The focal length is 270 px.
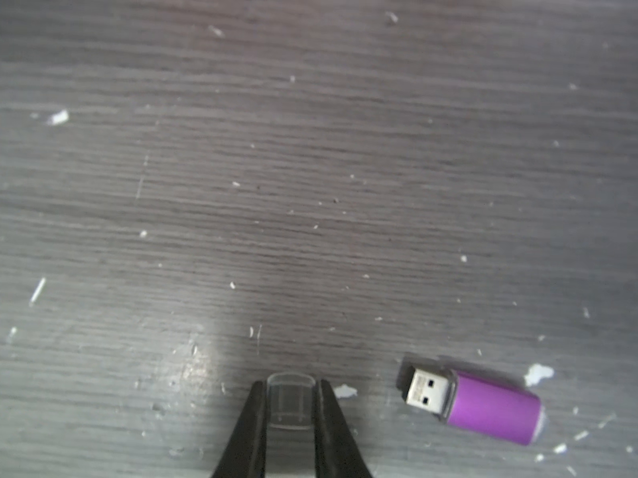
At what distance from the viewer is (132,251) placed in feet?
0.284

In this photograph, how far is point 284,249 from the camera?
92mm

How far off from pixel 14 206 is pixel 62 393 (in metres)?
0.063

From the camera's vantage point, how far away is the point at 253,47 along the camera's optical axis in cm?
8.9

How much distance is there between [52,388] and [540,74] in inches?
7.78

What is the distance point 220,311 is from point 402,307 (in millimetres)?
64

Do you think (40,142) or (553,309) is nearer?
(40,142)

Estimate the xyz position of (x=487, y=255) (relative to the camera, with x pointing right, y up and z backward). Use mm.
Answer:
(59, -5, -100)

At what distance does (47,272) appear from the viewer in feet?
0.275

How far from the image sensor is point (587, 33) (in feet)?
0.330

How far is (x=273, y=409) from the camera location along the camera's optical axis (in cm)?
8.9

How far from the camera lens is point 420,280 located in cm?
9.8

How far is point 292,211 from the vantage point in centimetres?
9.2

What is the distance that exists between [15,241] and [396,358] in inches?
5.44

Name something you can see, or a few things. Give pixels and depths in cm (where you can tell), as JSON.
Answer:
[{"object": "clear cap", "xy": [292, 407]}, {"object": "purple USB drive", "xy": [480, 403], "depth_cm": 9.5}, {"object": "bench", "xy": [298, 165], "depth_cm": 9.2}]

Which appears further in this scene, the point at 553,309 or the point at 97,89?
the point at 553,309

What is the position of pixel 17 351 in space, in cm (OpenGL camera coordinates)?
(-10.6, -3.7, -8.4)
